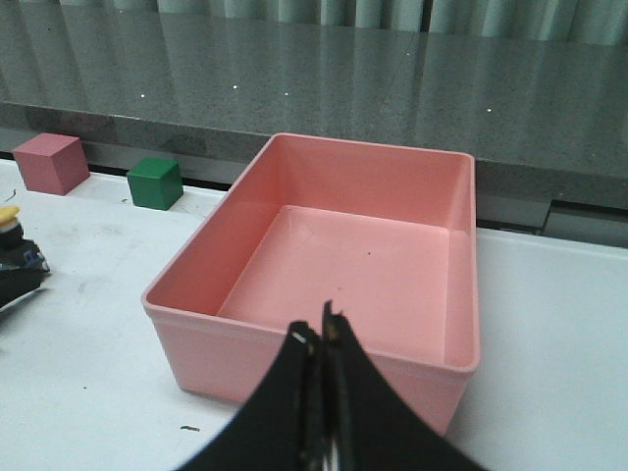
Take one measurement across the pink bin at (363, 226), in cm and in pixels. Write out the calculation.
Real span ≈ 23.7 cm
Edge pixels: (180, 250), (476, 297)
Span in the image = sqrt((476 - 180)^2 + (297 - 250)^2) = 300 px
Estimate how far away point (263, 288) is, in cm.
50.8
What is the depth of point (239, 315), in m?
0.476
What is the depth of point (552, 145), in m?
0.597
